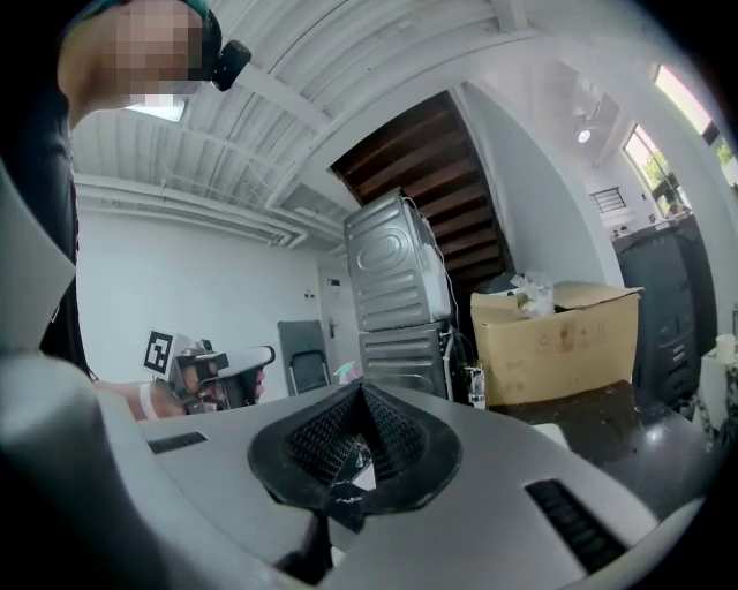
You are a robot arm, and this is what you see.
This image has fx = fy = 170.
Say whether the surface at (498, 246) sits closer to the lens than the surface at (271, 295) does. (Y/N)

Y

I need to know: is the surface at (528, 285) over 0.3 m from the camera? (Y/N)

Y

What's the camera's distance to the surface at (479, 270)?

2.12 m

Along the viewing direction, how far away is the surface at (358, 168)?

1.49 m

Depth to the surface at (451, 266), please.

2.14 m

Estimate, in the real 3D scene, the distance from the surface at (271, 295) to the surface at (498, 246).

2.89 m

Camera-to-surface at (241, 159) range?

1.22 m

